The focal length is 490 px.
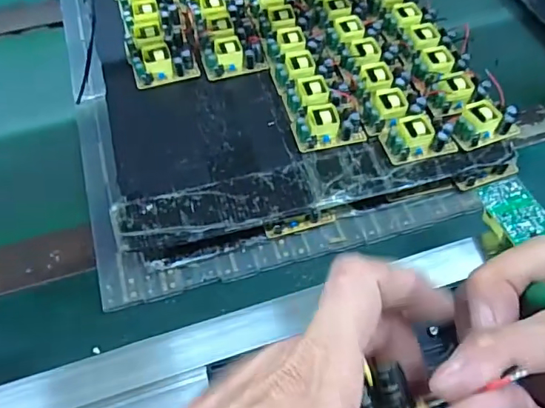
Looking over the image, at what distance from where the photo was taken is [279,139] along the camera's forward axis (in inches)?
17.94

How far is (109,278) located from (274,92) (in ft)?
0.764

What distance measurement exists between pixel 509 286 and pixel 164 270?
0.297m

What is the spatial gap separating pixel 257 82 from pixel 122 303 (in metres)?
0.247

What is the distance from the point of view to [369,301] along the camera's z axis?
17.3cm

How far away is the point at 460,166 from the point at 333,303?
0.311m

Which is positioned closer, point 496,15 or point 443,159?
point 443,159

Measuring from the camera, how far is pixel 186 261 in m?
0.424

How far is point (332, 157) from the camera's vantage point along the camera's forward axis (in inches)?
17.47

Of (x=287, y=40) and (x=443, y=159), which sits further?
(x=287, y=40)

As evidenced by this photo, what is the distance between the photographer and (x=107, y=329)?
40.2 centimetres

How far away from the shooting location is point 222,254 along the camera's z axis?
0.430 metres

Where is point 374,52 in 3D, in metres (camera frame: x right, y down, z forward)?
(0.101, -0.150, 0.491)

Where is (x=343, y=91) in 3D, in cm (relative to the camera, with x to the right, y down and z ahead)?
(6.7, -10.5, 46.2)

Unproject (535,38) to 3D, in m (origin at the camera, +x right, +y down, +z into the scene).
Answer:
(0.314, -0.198, 0.591)

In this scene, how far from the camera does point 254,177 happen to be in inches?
17.10

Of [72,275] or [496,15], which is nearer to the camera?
[72,275]

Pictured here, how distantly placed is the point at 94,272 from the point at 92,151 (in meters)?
0.134

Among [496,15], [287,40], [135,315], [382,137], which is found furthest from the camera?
[496,15]

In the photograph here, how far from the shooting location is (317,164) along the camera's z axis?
0.440 meters

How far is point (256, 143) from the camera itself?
0.455 meters

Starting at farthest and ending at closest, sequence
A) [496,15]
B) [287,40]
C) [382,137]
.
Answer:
[496,15] > [287,40] > [382,137]

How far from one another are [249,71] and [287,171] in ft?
0.422
